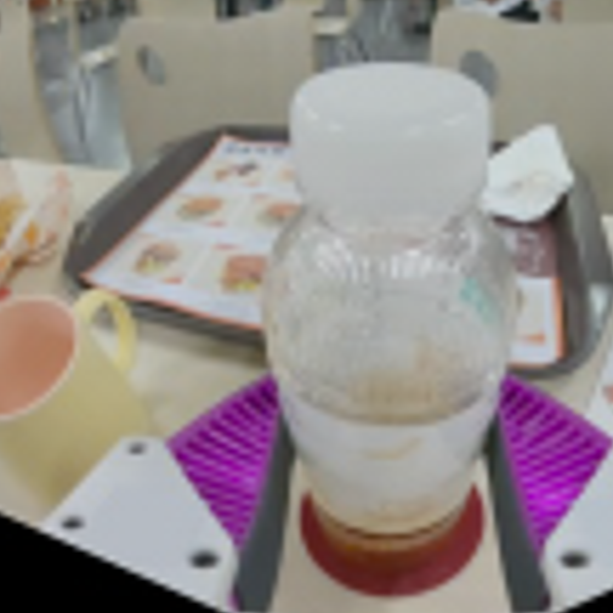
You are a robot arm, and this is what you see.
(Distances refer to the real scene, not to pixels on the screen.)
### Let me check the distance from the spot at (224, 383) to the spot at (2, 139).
about 55 inches

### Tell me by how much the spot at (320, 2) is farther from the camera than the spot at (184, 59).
about 81 inches

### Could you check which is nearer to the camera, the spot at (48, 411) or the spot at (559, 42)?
the spot at (48, 411)

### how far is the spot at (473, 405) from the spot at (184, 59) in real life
about 29 inches

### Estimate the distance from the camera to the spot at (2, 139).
about 50 inches

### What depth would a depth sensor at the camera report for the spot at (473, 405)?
about 4 inches

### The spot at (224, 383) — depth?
about 12 inches

